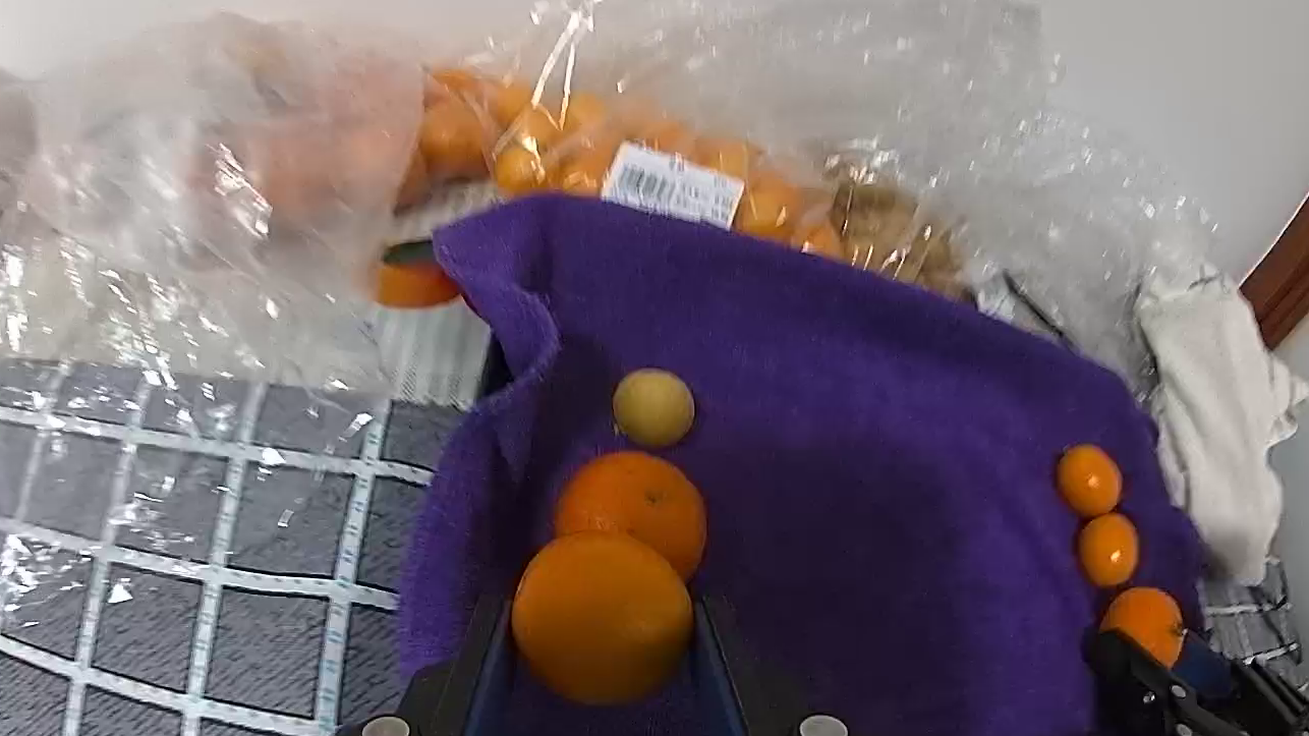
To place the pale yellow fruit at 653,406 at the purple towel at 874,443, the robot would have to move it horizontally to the right in the image.
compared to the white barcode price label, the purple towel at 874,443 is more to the right in this shot.
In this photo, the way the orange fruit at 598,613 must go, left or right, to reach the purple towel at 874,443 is right.
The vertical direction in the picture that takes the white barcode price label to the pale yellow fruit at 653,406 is down.
